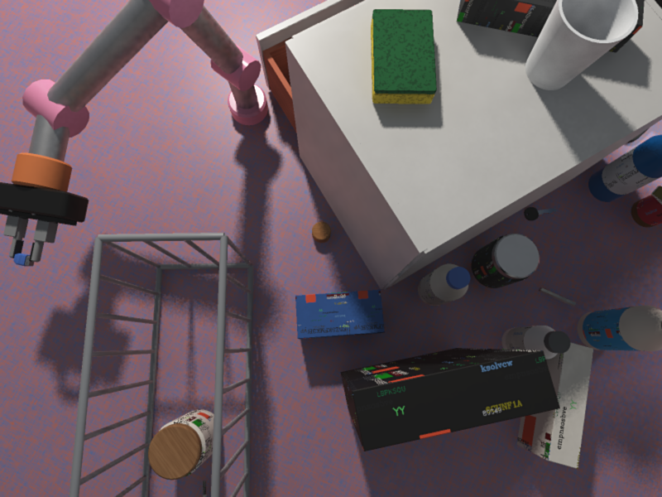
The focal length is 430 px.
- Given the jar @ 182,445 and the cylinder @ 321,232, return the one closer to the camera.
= jar
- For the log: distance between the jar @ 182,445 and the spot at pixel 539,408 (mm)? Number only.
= 433
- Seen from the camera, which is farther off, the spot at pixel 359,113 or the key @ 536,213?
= key @ 536,213
